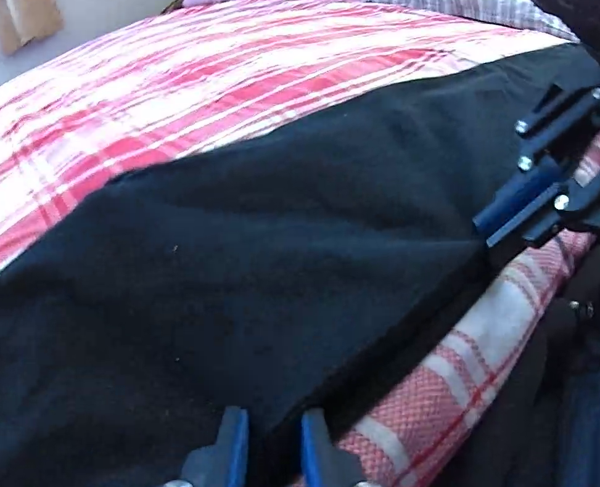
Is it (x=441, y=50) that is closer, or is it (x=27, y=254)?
(x=27, y=254)

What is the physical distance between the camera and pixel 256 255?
163 mm

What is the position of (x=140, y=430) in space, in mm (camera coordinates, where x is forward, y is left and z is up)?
(109, 55, -62)

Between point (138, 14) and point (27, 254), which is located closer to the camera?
point (27, 254)

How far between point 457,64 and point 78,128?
414mm

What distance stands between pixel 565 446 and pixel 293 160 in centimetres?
20.4

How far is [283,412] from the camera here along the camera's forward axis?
11.6 cm

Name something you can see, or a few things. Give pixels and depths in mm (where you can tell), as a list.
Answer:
- red plaid bed [97,86]: 468 mm
- black pants [184,296]: 148 mm
- striped pillow [456,1]

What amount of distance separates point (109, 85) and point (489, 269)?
518mm

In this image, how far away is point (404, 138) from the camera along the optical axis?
238 mm

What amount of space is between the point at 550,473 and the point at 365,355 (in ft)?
0.344

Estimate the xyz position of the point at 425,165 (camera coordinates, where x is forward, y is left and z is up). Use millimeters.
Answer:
(221, -76, 50)

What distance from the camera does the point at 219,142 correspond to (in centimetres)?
25.8

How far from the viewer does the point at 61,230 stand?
0.549ft

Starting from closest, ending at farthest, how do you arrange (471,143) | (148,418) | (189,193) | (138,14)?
(148,418), (189,193), (471,143), (138,14)

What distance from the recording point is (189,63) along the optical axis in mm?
465

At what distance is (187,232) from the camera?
0.171 m

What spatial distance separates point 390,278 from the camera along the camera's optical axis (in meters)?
0.158
